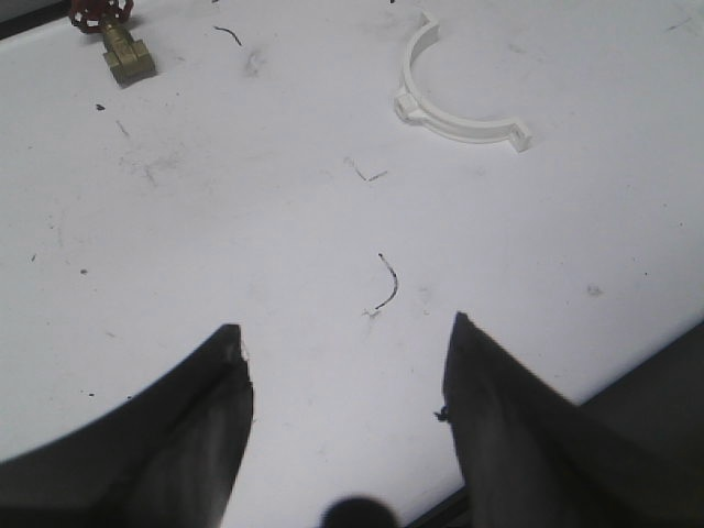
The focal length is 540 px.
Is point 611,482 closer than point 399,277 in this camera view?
Yes

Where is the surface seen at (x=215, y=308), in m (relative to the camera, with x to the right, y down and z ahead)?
(-0.092, 0.046, 0.363)

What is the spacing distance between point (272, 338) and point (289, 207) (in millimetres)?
99

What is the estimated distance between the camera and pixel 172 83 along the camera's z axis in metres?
0.448

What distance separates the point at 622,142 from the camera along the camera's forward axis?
42.8cm

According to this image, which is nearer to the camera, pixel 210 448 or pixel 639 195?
pixel 210 448

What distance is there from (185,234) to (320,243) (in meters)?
0.097

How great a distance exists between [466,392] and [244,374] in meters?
0.045

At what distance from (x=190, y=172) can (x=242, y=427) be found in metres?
0.329

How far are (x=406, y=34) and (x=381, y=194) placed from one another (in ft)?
0.538

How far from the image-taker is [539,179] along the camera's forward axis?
412 mm

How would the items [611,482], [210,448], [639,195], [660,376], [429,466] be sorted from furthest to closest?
[639,195] → [660,376] → [429,466] → [210,448] → [611,482]

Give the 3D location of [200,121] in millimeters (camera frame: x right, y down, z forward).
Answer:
(-121, -94, 432)

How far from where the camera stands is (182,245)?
383mm

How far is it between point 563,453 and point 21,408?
357 mm

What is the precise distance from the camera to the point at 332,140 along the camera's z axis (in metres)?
0.425

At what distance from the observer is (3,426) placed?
328 millimetres

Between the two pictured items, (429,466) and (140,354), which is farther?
(140,354)

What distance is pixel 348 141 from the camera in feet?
1.394

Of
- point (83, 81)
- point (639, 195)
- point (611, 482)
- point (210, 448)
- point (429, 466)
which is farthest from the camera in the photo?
point (83, 81)

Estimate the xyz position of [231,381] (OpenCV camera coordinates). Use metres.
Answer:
(-0.023, 0.027, 0.102)

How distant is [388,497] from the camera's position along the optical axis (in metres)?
0.313

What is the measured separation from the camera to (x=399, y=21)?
0.482 metres
